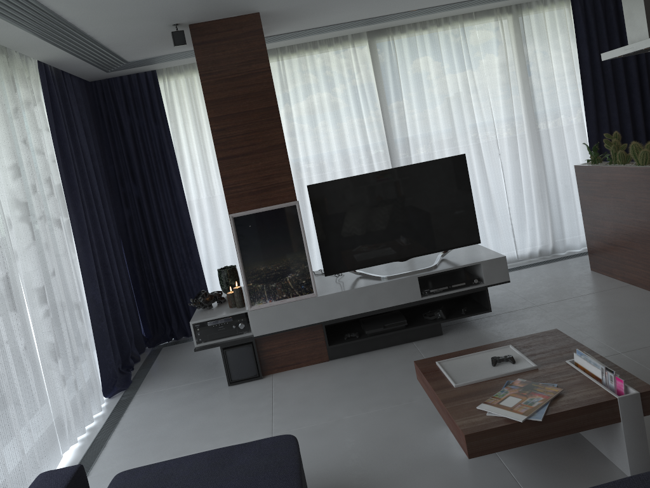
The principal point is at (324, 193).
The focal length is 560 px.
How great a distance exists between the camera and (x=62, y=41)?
12.2 ft

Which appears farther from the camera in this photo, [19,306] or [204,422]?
[204,422]

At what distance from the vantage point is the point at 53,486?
207 centimetres

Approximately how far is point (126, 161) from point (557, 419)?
14.0 feet

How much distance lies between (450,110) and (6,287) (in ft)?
13.5

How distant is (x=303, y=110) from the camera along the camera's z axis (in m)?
5.52

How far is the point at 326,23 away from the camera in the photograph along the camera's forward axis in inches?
185

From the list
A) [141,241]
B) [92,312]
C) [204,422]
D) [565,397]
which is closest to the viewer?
[565,397]

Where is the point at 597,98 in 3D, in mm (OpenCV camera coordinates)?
(2762, -969, 5681)

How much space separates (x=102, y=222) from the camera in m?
4.76

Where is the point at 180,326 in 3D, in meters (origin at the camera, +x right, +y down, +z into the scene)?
(-1.40, 1.29, 5.44)

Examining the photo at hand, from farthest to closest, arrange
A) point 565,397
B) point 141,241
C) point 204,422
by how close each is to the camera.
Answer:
1. point 141,241
2. point 204,422
3. point 565,397

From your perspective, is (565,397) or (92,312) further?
(92,312)

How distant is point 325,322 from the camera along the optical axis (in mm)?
4040

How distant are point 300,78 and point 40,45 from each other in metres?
2.44

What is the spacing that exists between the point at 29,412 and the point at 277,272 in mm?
1709

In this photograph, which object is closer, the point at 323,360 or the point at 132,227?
the point at 323,360

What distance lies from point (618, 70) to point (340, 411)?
448 cm

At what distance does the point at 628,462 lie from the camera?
2.25m

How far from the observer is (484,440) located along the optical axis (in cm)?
219

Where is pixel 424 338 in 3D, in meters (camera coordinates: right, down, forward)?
(0.74, 1.08, 4.17)

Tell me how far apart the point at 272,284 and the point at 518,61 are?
347 cm

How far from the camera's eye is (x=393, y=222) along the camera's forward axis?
13.9 feet
